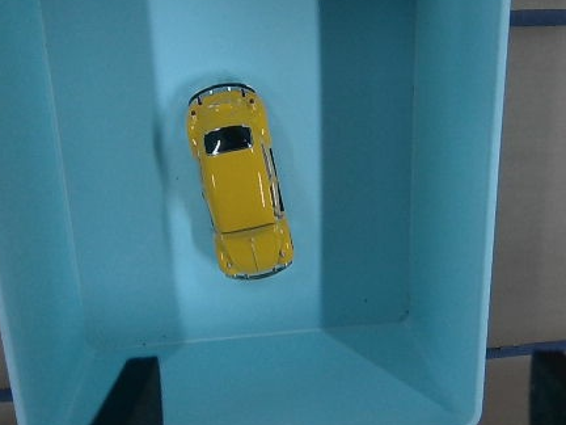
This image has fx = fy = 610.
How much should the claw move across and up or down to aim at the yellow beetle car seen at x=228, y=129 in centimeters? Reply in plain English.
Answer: 5.0 cm to the left and 4.8 cm up to line up with the yellow beetle car.
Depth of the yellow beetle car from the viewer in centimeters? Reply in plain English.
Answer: Looks like 34.1 cm.
